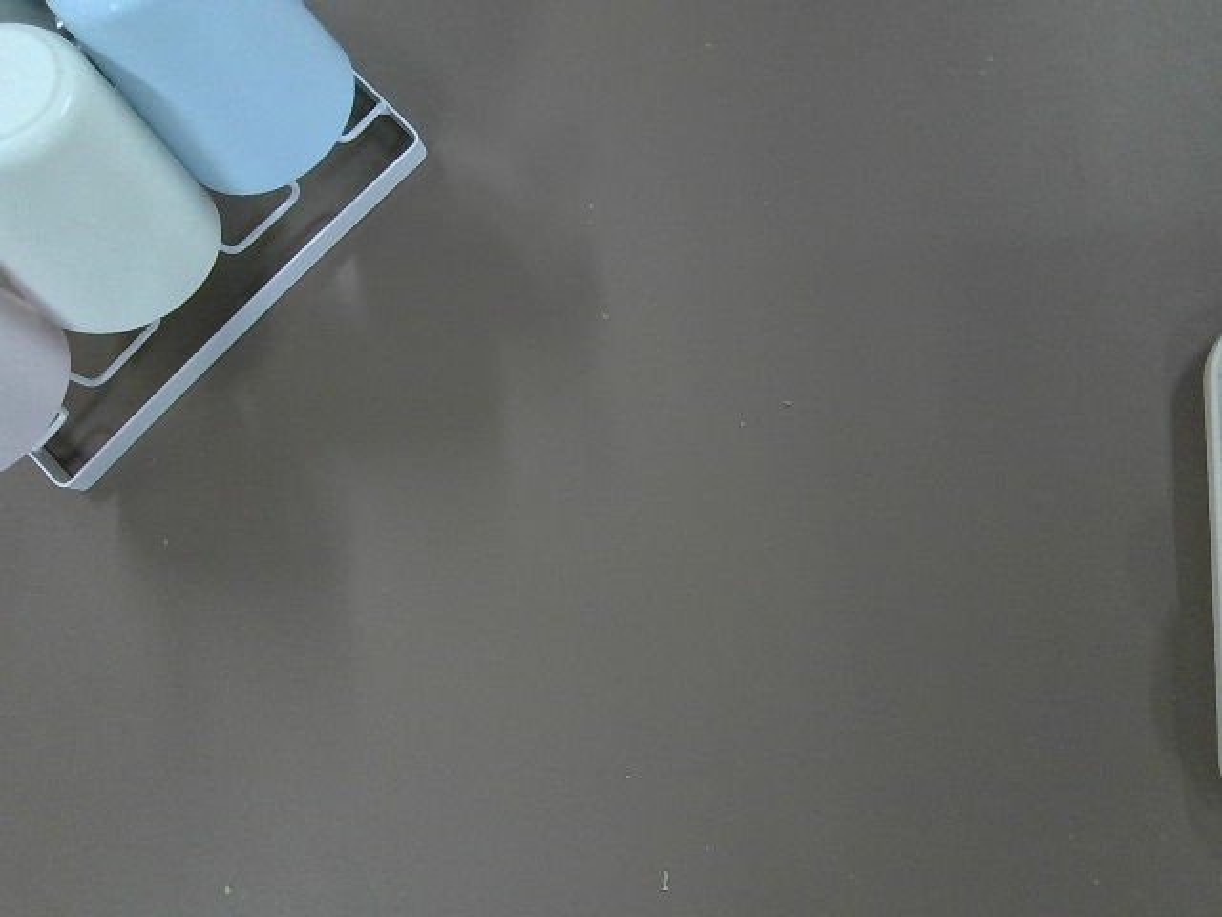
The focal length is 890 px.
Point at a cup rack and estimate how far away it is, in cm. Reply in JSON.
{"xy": [146, 371], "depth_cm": 41.3}
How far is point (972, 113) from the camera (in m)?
0.402
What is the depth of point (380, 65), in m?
0.426
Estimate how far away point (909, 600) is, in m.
0.375
